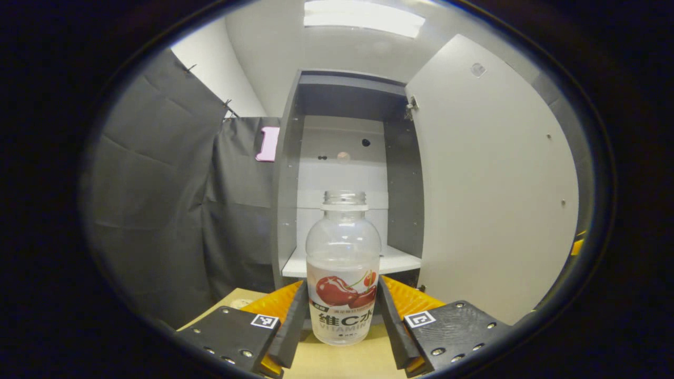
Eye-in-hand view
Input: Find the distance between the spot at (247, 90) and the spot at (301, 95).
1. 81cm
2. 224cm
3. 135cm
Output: 2
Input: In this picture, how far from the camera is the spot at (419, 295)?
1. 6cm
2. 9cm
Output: 2
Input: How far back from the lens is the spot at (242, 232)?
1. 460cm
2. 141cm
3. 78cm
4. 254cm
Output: 3
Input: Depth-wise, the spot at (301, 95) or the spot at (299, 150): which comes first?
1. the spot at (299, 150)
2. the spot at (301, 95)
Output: 2
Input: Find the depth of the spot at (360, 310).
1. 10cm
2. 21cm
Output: 1
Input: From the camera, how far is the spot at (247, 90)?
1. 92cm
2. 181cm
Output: 2
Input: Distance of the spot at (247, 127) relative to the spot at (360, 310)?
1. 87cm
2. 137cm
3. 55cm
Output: 2
